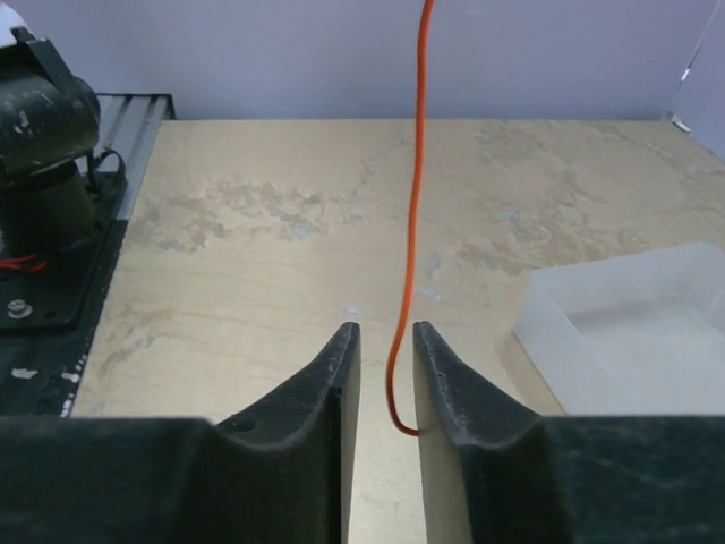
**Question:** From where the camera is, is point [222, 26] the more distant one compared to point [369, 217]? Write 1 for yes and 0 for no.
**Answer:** 1

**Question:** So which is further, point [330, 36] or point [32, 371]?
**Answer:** Point [330, 36].

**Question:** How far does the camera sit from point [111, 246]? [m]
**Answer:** 0.419 m.

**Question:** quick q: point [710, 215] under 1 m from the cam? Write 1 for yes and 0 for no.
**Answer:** 1

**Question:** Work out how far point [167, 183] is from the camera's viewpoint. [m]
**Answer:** 0.501 m.

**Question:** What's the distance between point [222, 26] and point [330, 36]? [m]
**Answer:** 0.127 m.

